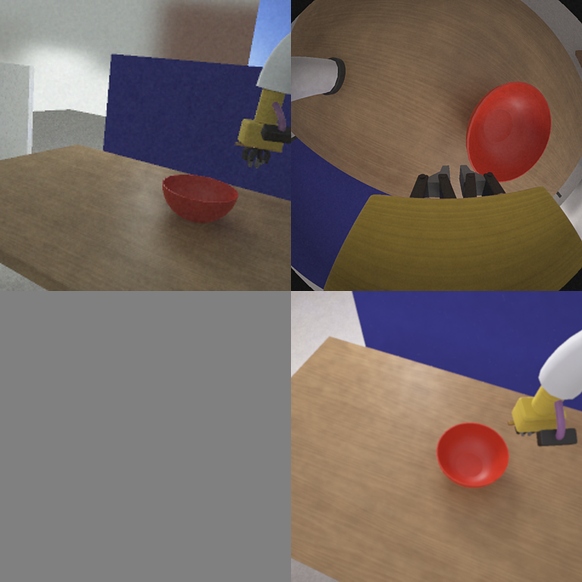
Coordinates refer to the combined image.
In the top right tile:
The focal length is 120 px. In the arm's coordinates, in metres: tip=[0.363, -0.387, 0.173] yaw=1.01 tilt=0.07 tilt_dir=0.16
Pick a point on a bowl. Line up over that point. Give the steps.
Bowl: pixel (508, 131)
Spot straight below the gripper: (444, 127)
Error right in the picture ≈ 0.143 m
Error up in the picture ≈ -0.008 m
Picture right, in the arm's axes = (cos(yaw), sin(yaw)) = (cos(1.01), sin(1.01)) = (0.532, 0.847)
Picture up, in the arm's axes = (-sin(yaw), cos(yaw)) = (-0.847, 0.532)
Move = error right × picture right + error up × picture up = 0.143 × (0.532, 0.847) + (-0.008) × (-0.847, 0.532) = (0.083, 0.117) m
Goal = tip + move = (0.363, -0.387) + (0.083, 0.117) = (0.446, -0.270) m
Distance to move = √(0.083² + 0.117²) = 0.143 m
Lined up already (within 0.02 m)? 0.143 ≥ 0.02, so no
